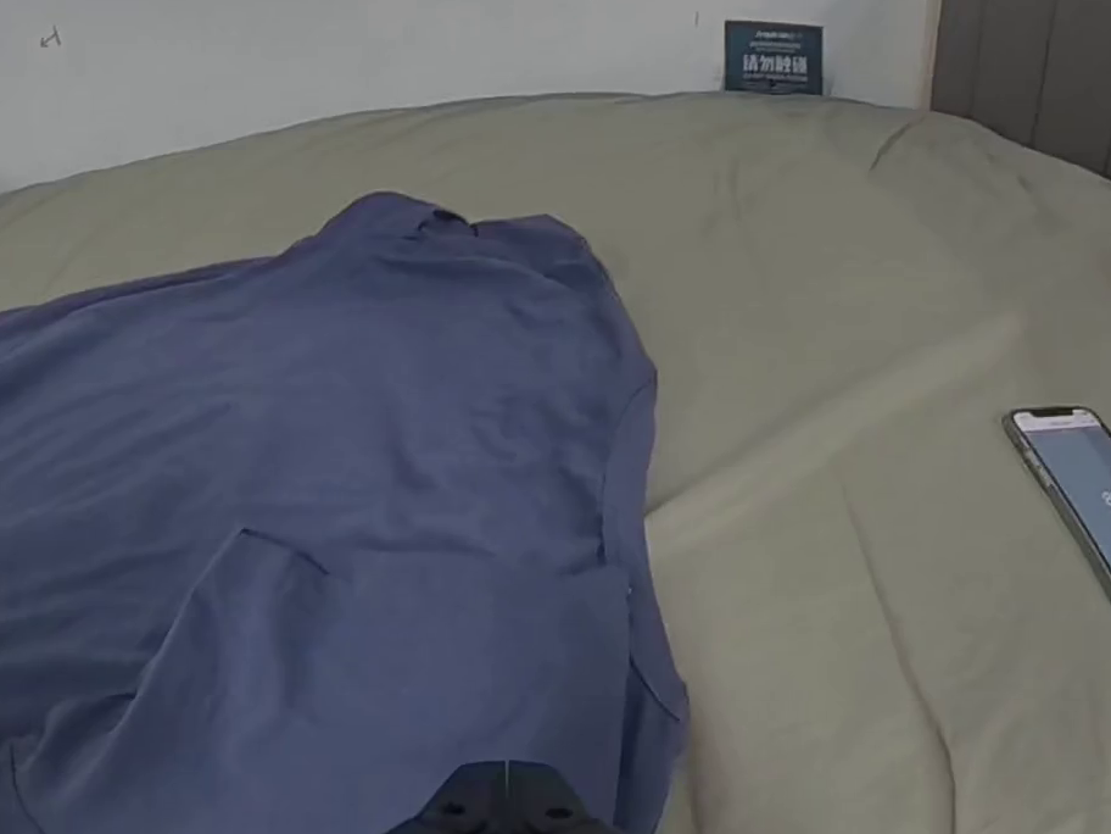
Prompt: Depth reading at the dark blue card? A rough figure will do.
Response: 39 inches

